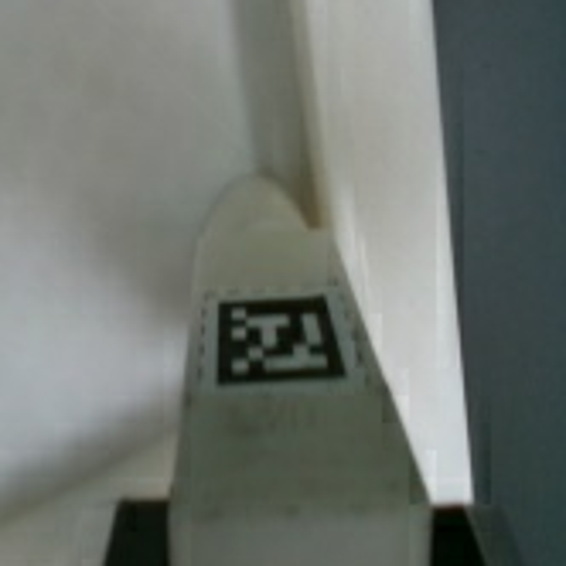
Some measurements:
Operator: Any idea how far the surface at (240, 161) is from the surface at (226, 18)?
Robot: 2.1 cm.
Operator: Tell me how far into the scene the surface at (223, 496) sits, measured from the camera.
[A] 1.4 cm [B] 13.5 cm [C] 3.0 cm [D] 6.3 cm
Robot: D
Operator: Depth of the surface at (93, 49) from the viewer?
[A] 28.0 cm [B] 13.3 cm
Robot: B
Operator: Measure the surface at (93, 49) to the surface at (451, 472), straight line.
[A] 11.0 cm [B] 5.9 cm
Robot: A
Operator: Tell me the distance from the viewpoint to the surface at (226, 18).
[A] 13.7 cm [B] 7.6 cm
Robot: A
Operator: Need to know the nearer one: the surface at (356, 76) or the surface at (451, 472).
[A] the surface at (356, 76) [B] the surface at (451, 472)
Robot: A
